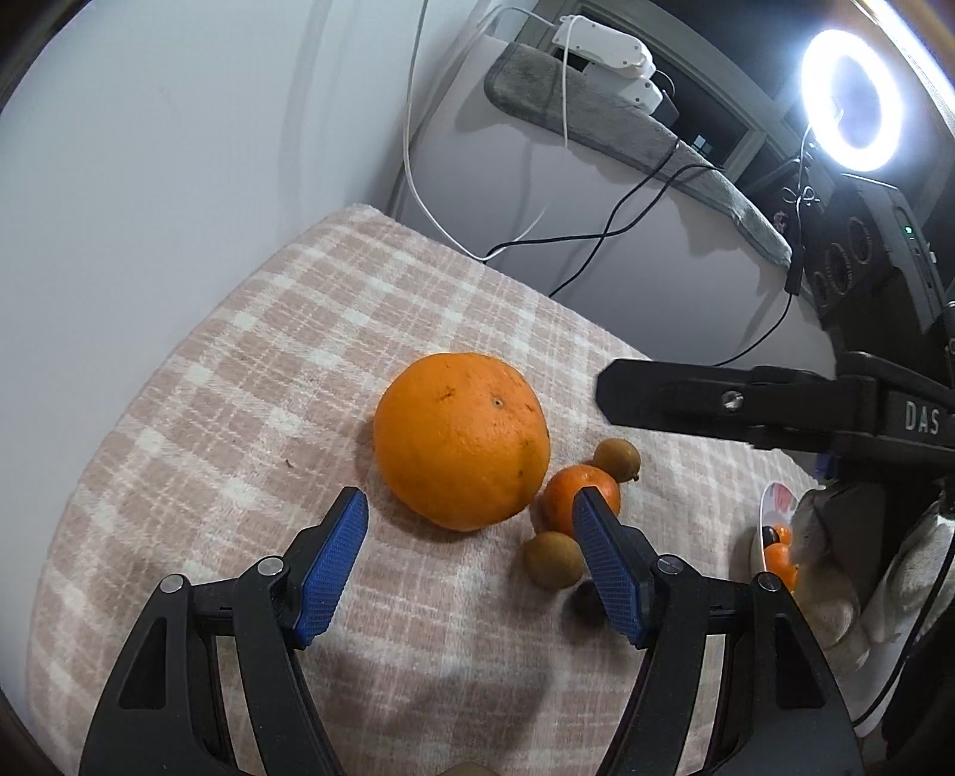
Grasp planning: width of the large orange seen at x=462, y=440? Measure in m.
0.064

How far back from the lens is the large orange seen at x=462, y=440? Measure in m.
0.119

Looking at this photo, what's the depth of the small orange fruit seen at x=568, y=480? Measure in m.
0.162

